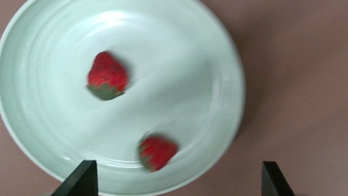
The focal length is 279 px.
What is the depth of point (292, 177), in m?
0.279
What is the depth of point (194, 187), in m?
0.280
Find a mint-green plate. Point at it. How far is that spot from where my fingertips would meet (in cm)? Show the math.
Where the fingertips would meet: at (180, 167), depth ≈ 16.4 cm
Mint-green plate: at (203, 37), depth ≈ 22.3 cm
Ahead = object depth - fingertip depth = 22.3 - 16.4 = 5.9 cm
Right of the fingertips ≈ 1.5 cm
Down from the fingertips ≈ -8.2 cm
Distance = √(ahead² + right² + down²) = √(5.9² + 1.5² + (-8.2)²) = 10.2 cm
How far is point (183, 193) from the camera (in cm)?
28.2
